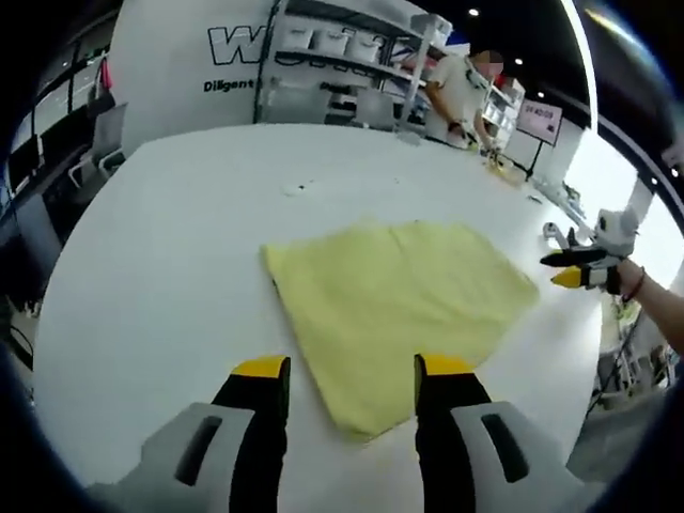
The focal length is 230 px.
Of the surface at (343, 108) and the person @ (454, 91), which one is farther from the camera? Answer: The surface at (343, 108)
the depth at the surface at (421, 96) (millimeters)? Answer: 2413 millimeters
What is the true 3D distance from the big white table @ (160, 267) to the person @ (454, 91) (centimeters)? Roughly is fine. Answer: 165 centimeters
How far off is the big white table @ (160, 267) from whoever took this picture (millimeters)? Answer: 192 millimeters
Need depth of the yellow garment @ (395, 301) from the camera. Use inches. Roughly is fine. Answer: 9 inches
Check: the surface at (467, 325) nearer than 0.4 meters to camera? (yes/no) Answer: Yes
